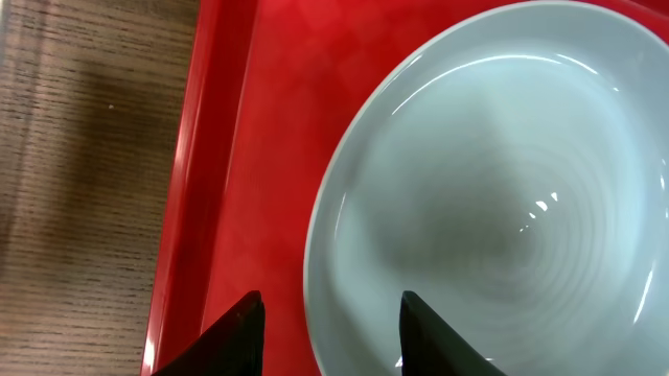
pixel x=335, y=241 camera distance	125 millimeters
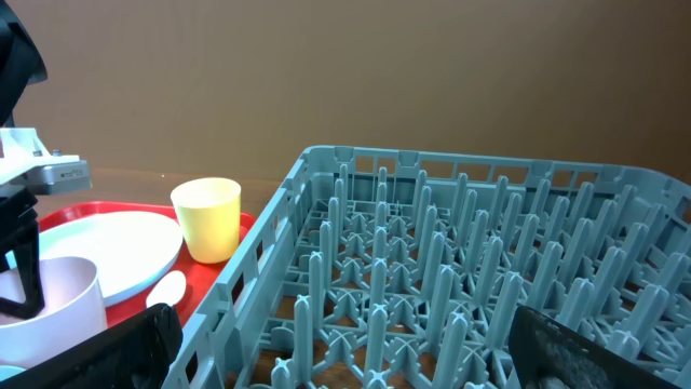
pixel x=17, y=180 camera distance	254 millimeters
